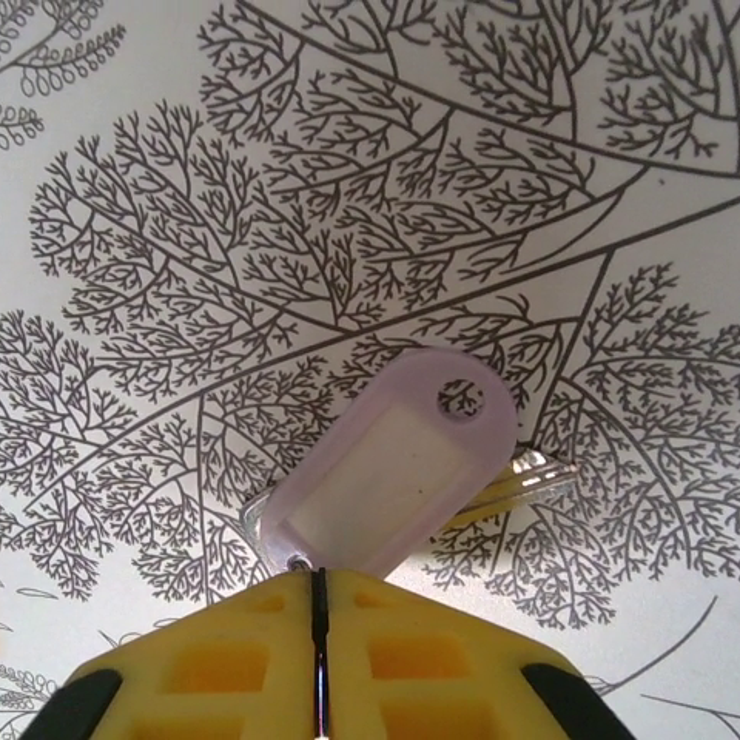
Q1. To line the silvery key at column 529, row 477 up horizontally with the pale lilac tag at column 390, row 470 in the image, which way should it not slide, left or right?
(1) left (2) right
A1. (2) right

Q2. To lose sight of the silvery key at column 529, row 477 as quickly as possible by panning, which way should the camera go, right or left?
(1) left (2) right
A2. (1) left

